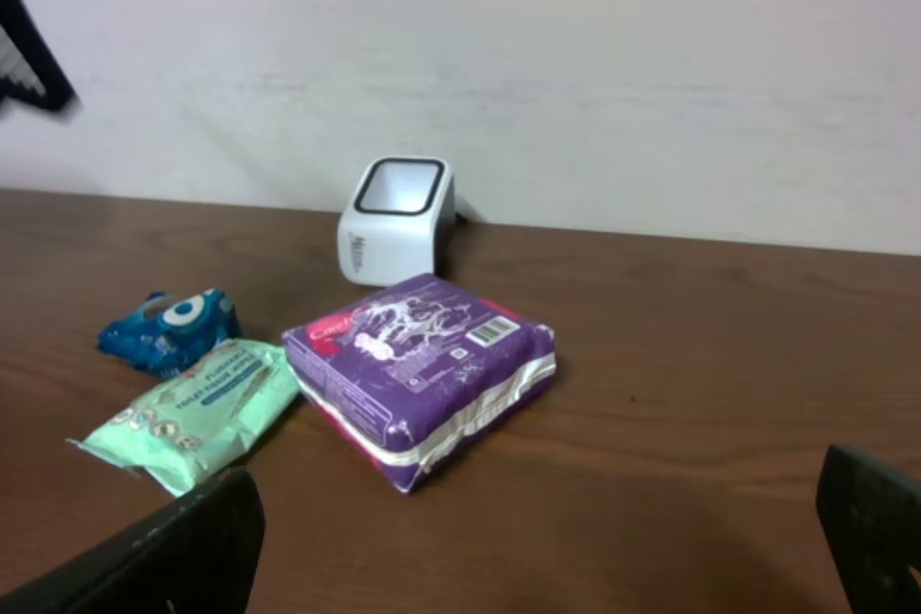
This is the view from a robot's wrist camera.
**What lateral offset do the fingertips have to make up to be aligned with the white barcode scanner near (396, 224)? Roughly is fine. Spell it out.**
left: one hundred twelve millimetres

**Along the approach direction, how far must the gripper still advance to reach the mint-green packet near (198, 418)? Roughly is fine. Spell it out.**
one hundred eighty-three millimetres

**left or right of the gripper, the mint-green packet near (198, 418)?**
left

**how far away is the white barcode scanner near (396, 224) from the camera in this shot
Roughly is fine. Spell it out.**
four hundred sixty-eight millimetres

